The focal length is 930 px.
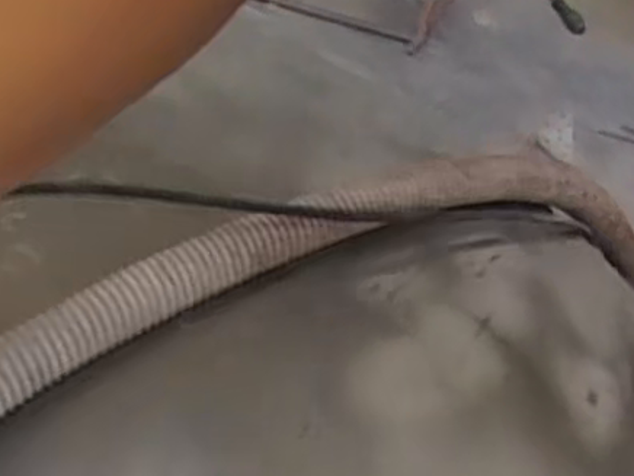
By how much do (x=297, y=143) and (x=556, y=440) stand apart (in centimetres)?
28.5

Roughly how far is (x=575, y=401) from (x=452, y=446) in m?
0.088

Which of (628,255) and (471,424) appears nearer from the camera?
(471,424)

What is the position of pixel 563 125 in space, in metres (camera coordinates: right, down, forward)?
(0.490, -0.223, 1.828)

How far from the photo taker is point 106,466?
467mm

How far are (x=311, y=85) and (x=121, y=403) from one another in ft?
1.095

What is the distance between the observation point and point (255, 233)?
1.779ft

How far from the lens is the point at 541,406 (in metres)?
0.528

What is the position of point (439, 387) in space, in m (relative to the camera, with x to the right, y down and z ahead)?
(0.070, 0.085, 0.523)

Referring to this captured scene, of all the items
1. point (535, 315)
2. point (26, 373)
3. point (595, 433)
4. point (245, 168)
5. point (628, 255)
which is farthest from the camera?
point (628, 255)

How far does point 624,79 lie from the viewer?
1.947 metres

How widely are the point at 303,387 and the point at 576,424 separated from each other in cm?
15.8

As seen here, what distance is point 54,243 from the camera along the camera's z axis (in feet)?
1.830

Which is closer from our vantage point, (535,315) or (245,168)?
(535,315)

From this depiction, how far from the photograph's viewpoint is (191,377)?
19.87 inches

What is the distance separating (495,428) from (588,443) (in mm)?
56

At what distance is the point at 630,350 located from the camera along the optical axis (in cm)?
58.1

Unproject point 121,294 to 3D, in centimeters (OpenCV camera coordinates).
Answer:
(-10.5, 3.0, 50.1)

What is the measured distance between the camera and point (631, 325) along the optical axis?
1.992 ft

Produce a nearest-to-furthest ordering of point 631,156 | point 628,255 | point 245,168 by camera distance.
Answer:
point 245,168 → point 628,255 → point 631,156

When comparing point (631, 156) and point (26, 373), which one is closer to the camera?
point (26, 373)

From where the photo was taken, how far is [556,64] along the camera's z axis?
200.8cm

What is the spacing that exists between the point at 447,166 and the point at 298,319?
0.497 feet
